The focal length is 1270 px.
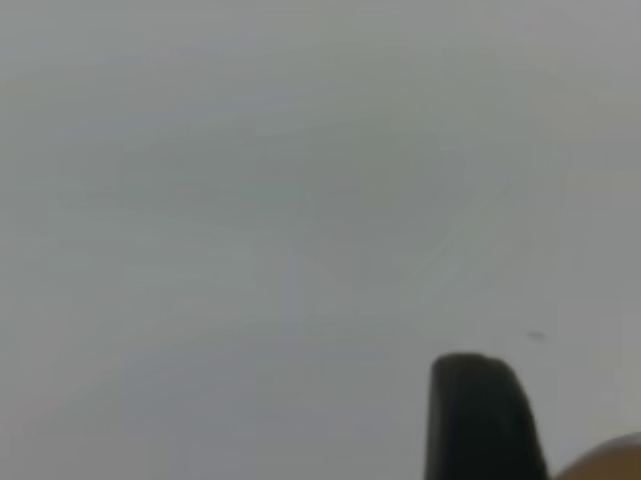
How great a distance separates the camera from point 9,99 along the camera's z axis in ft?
1.67

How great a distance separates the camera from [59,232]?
489 millimetres

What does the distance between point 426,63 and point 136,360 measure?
0.17 meters

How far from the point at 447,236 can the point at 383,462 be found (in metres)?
0.39

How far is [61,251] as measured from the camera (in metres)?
0.49

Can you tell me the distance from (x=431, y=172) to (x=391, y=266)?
0.140 feet

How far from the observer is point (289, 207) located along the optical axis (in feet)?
1.63

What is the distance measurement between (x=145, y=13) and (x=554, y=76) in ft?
0.56

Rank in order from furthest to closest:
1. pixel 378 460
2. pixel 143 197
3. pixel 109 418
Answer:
1. pixel 143 197
2. pixel 109 418
3. pixel 378 460

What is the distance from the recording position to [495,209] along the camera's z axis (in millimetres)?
498

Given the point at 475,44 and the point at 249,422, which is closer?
the point at 249,422

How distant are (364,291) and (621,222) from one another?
0.10 m

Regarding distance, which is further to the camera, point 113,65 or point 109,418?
point 113,65

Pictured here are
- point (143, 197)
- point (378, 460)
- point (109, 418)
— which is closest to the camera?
point (378, 460)

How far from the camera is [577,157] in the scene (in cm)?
50.6

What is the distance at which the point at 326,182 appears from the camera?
0.50m

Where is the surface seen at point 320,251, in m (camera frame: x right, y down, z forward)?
(0.000, 0.004, 0.490)

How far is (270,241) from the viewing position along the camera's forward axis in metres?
0.49

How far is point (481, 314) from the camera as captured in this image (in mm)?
483

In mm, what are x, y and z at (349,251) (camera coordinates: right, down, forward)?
(11, 4, 490)

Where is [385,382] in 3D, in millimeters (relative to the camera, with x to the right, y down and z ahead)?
(6, 13, 119)

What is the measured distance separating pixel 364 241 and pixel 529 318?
0.07 meters

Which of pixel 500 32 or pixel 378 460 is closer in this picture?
pixel 378 460
